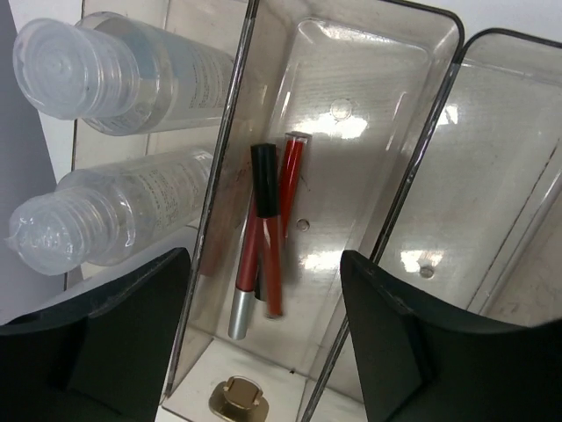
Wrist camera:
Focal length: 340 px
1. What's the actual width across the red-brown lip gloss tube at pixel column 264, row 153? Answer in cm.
1.5
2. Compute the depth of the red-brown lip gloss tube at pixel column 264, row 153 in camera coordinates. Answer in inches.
7.5
